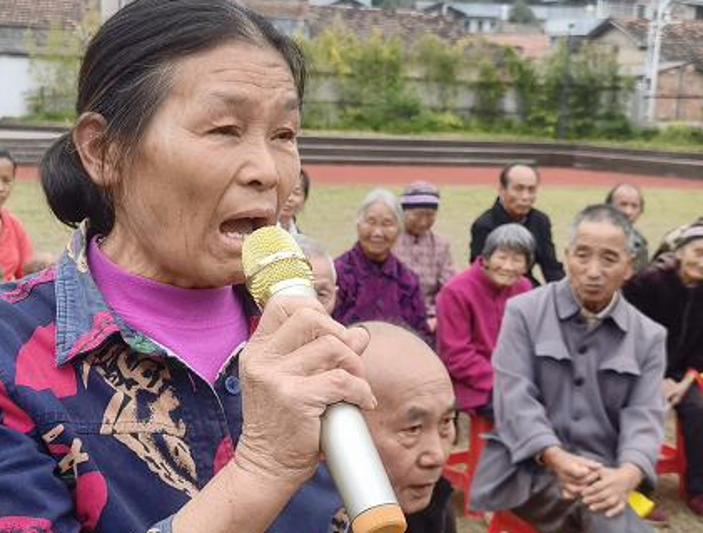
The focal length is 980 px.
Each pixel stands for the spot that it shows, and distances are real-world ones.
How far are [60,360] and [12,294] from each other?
133mm

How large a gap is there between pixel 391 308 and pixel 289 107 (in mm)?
4161

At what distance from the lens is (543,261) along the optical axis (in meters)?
7.02

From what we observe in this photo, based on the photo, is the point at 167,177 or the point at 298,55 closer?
the point at 167,177

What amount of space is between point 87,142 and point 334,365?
0.50m

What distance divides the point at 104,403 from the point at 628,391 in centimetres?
298

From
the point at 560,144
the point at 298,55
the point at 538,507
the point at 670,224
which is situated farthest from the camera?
the point at 560,144

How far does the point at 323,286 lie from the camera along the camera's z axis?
397 centimetres

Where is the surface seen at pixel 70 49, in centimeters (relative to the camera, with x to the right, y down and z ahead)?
(-939, -727, 3201)

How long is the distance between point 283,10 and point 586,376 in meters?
39.7

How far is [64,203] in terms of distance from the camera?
4.53 feet

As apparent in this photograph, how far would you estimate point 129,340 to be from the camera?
1140 millimetres

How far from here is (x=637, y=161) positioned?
26286 mm

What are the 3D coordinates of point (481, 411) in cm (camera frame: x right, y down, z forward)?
(67, 75, 517)

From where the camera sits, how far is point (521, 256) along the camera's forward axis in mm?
5265

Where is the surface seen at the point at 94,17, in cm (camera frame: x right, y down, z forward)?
(-987, -957, 3673)

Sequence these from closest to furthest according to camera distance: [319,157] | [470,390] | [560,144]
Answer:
[470,390]
[319,157]
[560,144]

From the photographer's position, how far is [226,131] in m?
1.15

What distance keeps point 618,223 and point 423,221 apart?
2434mm

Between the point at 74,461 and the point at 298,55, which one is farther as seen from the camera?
the point at 298,55

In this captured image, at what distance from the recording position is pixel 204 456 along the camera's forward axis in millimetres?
1168

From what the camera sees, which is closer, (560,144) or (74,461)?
(74,461)

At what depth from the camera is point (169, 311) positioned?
1.24 m
